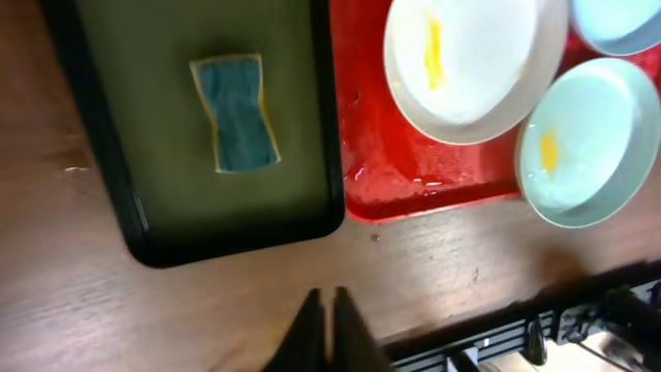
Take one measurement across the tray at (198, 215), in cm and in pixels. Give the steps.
Real size ~ 19.0 cm
Edge pixels: (88, 134), (336, 113)
Apparent size = sqrt((336 - 88)**2 + (134 - 113)**2) = 249 px
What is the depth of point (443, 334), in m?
0.453
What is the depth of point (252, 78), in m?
0.261
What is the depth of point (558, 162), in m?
0.383
